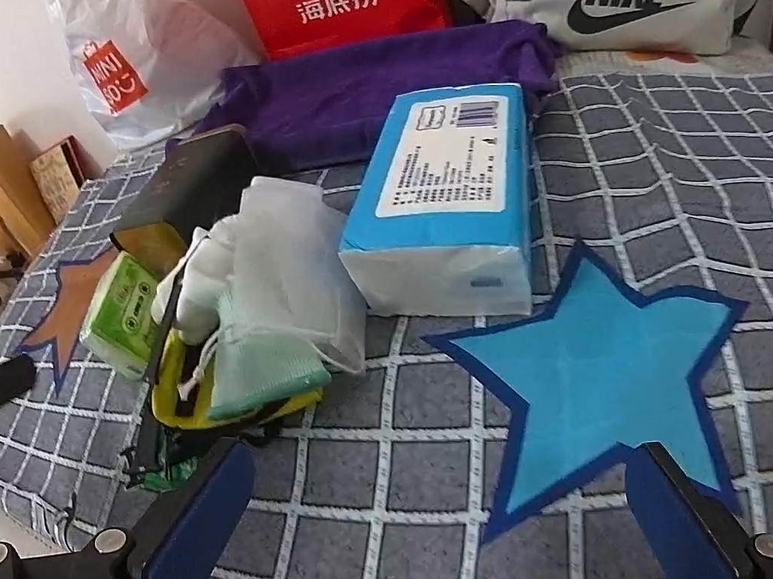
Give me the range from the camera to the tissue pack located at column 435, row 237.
Close to 212 mm.
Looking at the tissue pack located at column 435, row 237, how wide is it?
About 90 mm.
